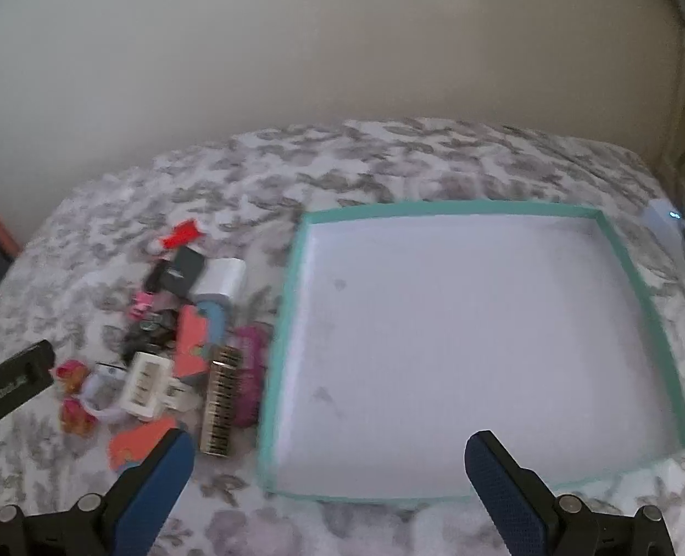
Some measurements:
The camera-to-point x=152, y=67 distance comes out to 0.49 m.
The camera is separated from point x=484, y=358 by 0.21 m.
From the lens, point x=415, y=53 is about 0.43 m away.
